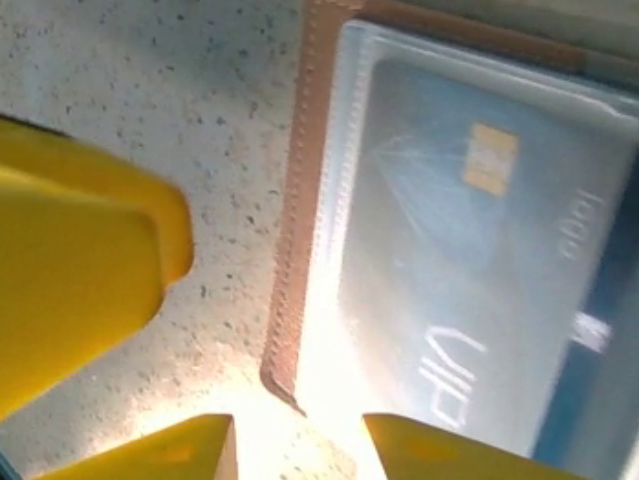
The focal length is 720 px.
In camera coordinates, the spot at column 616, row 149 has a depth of 105 mm.
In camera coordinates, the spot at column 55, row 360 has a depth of 87 mm.
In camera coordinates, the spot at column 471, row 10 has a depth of 127 mm.
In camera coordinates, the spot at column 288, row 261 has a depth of 176 mm.
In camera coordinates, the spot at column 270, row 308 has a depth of 185 mm.
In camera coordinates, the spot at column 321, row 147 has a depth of 151 mm.
